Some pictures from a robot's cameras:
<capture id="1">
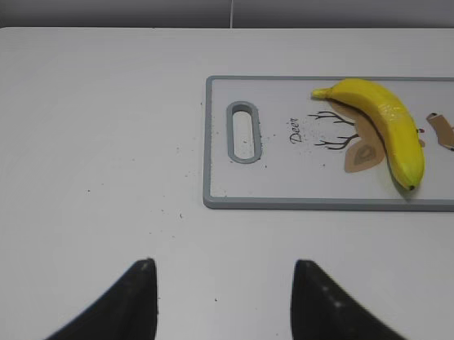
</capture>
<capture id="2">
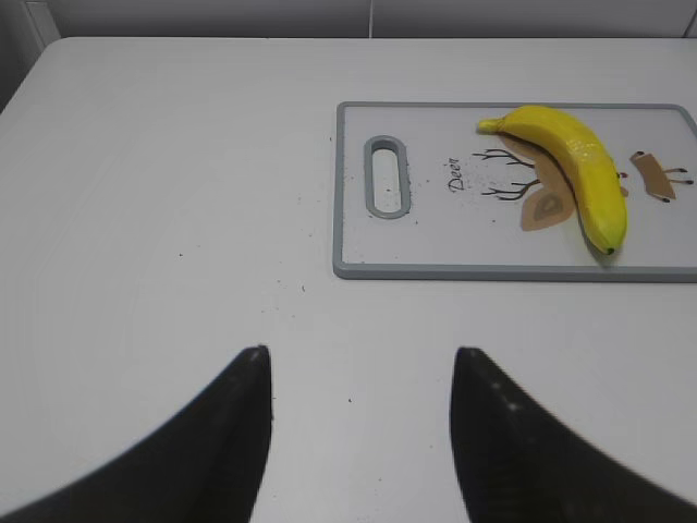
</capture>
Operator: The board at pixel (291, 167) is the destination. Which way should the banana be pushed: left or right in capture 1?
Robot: Left
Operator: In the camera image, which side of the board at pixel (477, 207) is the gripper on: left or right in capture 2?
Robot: Left
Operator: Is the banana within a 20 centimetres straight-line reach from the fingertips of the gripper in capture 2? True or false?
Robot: False
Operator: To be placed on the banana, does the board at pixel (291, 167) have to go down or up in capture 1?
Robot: Up
